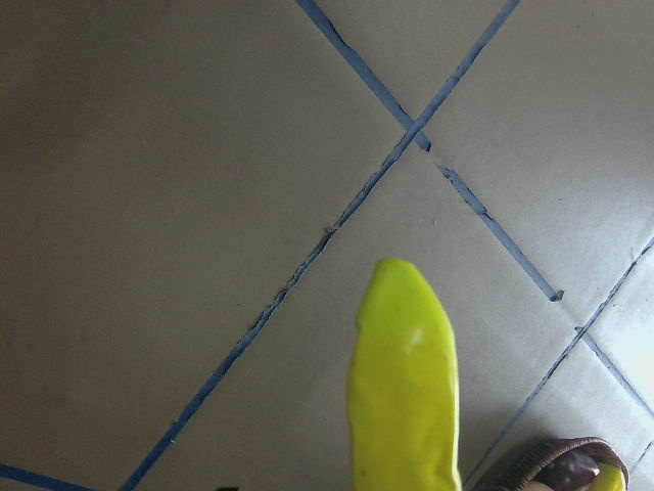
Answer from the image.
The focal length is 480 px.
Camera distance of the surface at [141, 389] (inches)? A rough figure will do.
15 inches.

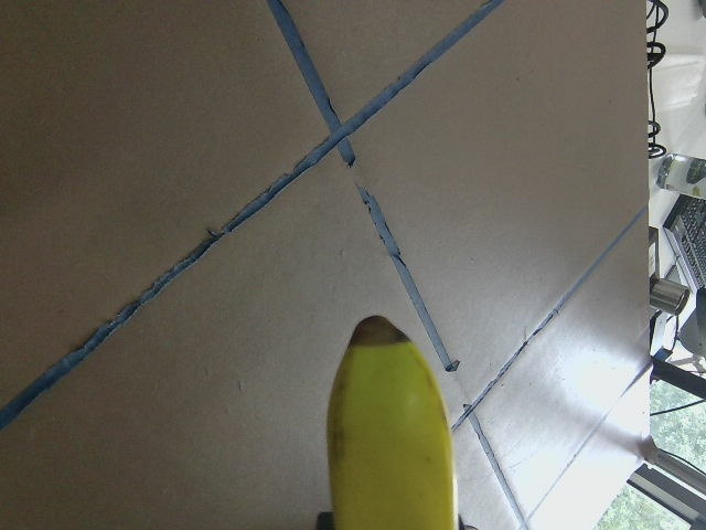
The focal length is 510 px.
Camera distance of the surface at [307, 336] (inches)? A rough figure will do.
16 inches.

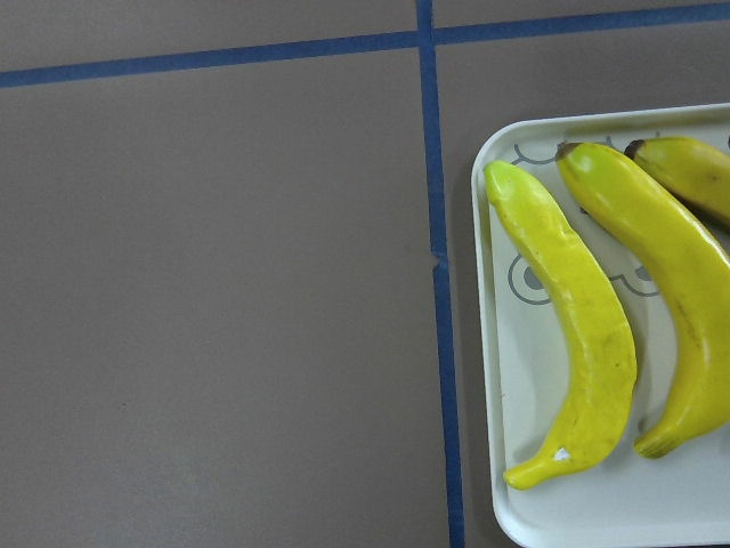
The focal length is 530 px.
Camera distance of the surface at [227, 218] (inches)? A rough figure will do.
13 inches.

